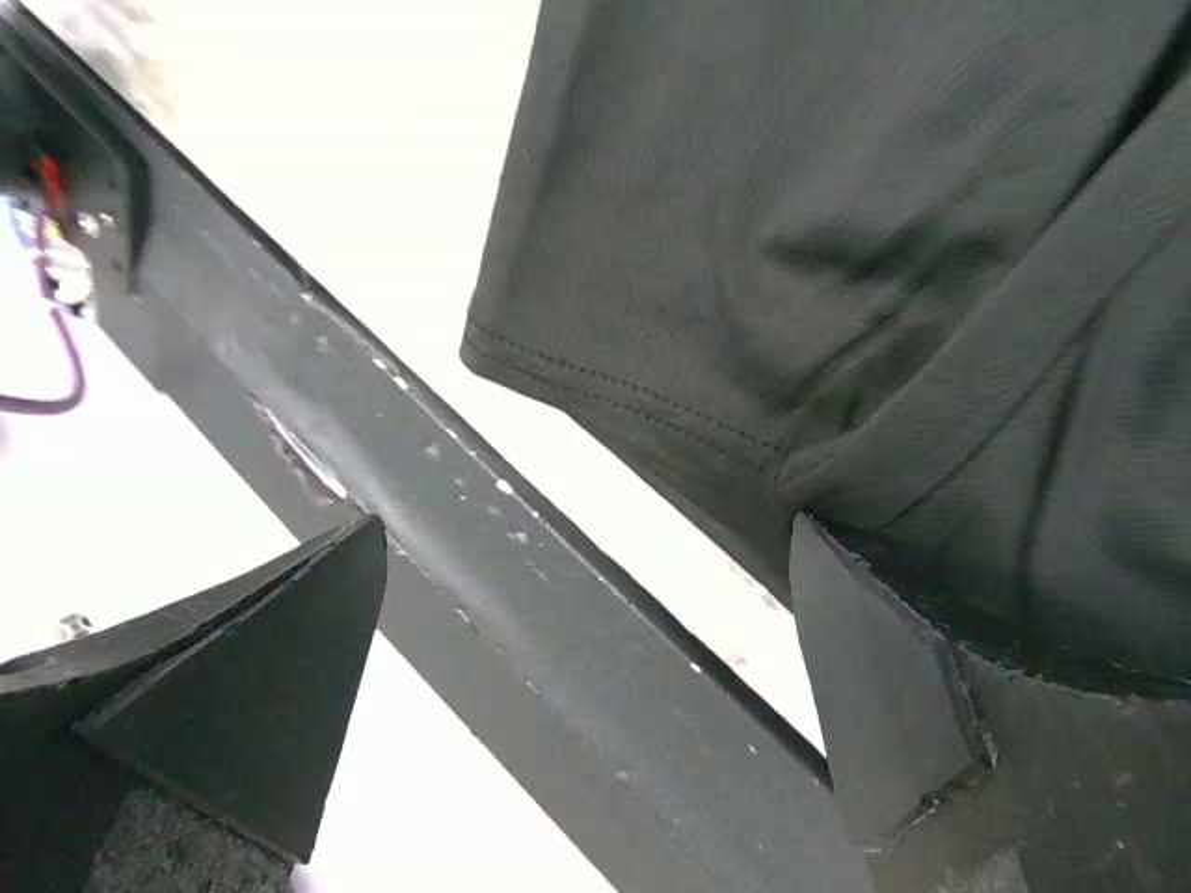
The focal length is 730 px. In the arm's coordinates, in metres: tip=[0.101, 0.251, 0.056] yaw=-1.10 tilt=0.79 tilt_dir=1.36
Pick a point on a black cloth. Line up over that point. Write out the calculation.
Black cloth: pixel (845, 261)
Where the gripper would land: (675, 477)
Error right in the image ≈ 0.033 m
Error up in the image ≈ 0.053 m
Image right, in the arm's axes = (cos(yaw), sin(yaw)) = (cos(-1.10), sin(-1.10)) = (0.454, -0.891)
Image up, in the arm's axes = (-sin(yaw), cos(yaw)) = (0.891, 0.454)
Move = error right × image right + error up × image up = 0.033 × (0.454, -0.891) + 0.053 × (0.891, 0.454) = (0.062, -0.005) m
New position = tip + move = (0.101, 0.251) + (0.062, -0.005) = (0.163, 0.246) m
Distance to move = √(0.062² + (-0.005)²) = 0.062 m
Lined up to begin with (within 0.02 m)? 0.062 ≥ 0.02, so no
